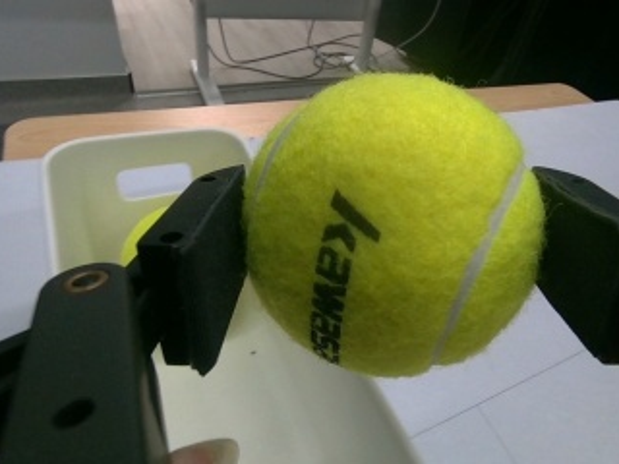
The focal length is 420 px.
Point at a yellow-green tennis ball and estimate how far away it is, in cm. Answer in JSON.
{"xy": [395, 211], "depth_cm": 7.6}
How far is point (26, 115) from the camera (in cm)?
141.5
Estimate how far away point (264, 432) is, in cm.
22.1
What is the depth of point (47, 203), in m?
0.178
